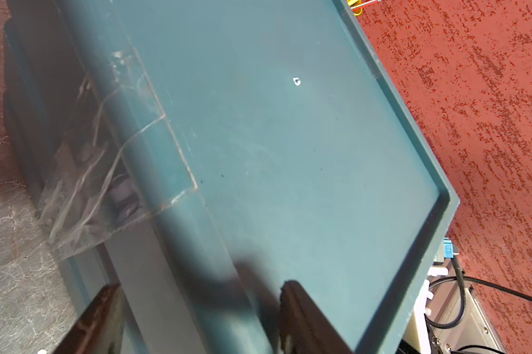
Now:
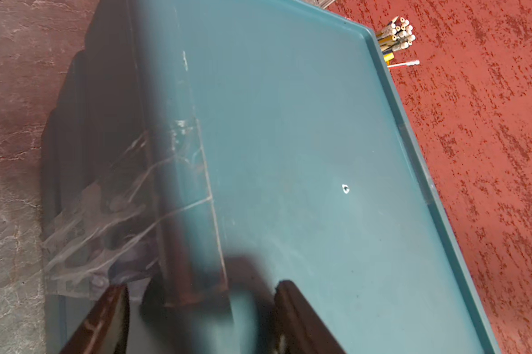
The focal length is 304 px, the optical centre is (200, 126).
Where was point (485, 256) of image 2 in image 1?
[469, 175]
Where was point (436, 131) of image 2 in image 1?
[414, 64]
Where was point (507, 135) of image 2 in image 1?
[480, 56]
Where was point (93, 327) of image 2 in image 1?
on the gripper
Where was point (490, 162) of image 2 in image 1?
[467, 85]
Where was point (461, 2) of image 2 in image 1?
out of view
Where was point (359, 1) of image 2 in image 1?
out of view
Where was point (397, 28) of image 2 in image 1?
out of view
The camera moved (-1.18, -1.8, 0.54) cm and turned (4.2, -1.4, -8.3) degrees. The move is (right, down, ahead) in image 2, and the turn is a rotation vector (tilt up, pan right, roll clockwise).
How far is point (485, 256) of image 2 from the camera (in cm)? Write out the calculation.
Same point in image 1: (469, 175)
Lens distortion: small, but non-square pixels can throw off triangulation
Depth by eye ≈ 54.8 cm
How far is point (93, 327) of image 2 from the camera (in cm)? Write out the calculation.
Same point in image 1: it moves with the camera, so can't triangulate
Depth by eye ≈ 7.5 cm
